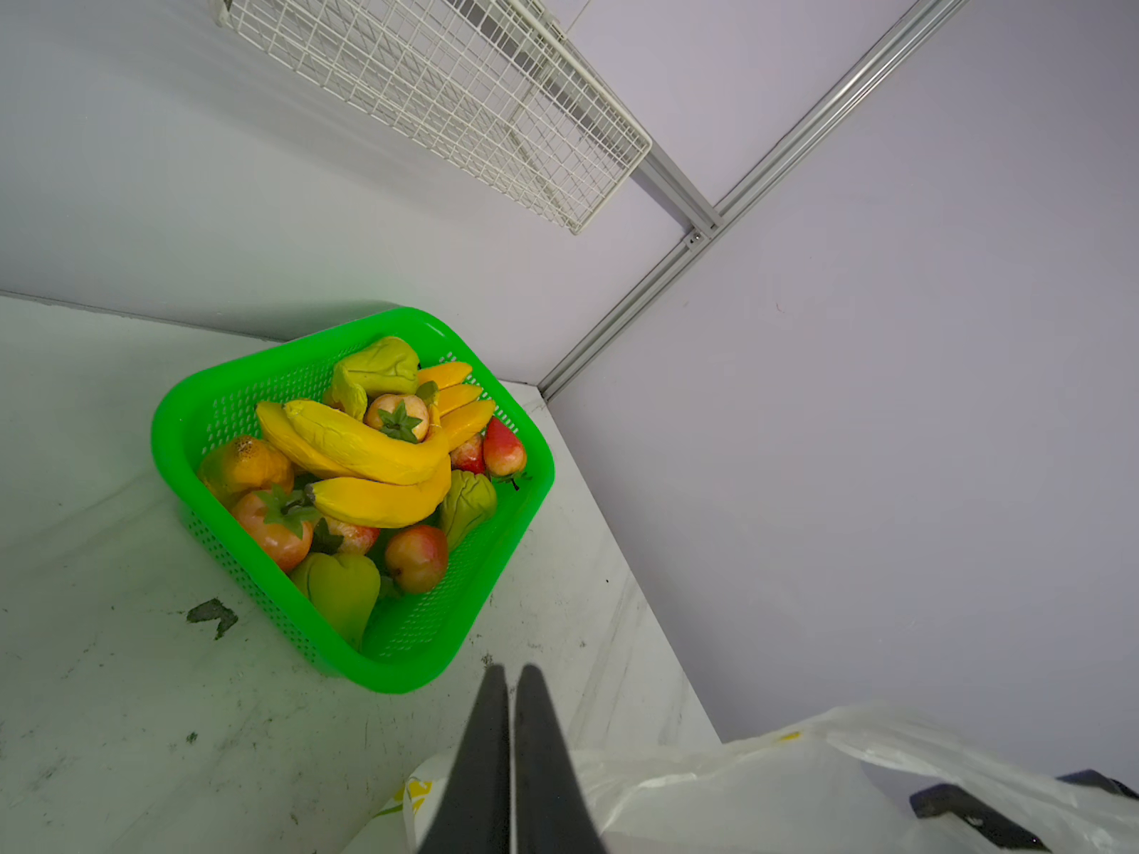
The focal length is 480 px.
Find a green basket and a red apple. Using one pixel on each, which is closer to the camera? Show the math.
Green basket: pixel (418, 627), depth: about 39.9 cm
Red apple: pixel (418, 549), depth: about 44.0 cm
Comparison: 39.9 < 44.0
Closer: green basket
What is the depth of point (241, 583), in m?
0.362
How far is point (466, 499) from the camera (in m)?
0.519
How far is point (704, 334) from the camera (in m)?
0.775
